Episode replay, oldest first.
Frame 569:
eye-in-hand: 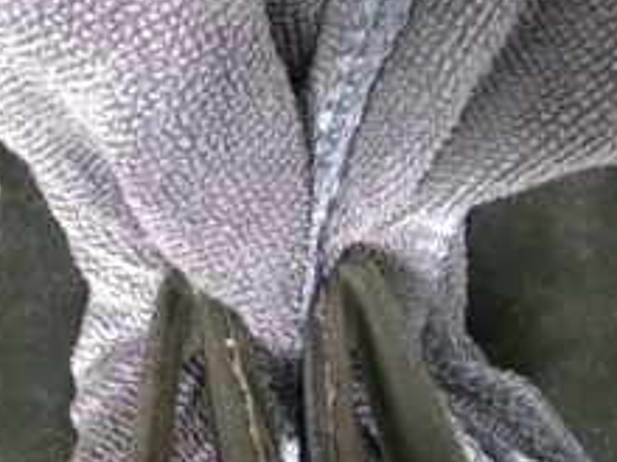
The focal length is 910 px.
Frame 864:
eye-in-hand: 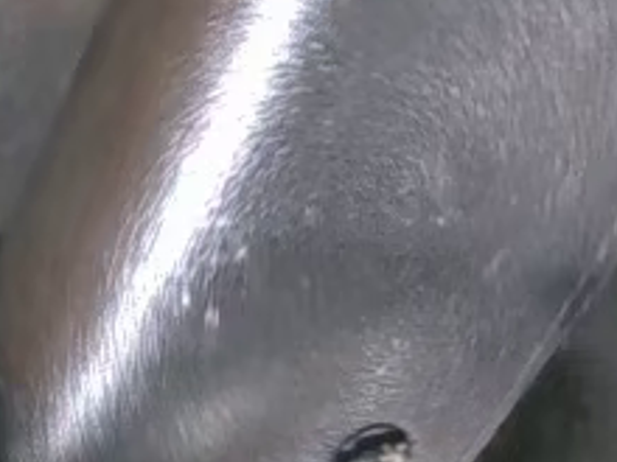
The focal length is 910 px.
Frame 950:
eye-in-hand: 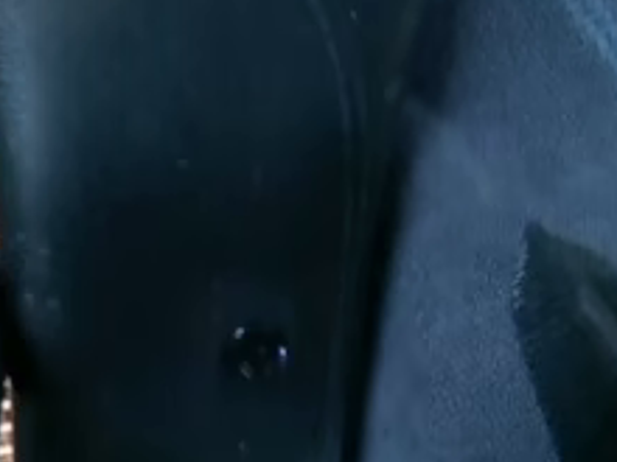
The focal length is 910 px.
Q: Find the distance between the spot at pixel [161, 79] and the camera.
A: 10.4 centimetres
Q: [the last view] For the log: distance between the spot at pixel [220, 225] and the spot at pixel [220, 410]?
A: 2.4 centimetres
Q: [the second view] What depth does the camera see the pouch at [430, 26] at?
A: 8.2 centimetres
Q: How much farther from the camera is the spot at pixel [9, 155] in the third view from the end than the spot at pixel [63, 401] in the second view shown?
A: 2.5 centimetres
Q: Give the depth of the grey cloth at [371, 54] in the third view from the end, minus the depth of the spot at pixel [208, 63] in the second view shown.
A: 2.3 centimetres
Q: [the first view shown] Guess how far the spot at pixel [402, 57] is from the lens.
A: 10.6 centimetres
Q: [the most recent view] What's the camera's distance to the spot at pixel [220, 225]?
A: 11.0 centimetres
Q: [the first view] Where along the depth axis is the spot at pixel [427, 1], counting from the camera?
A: 10.4 centimetres
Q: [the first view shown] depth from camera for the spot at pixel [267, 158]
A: 10.4 centimetres
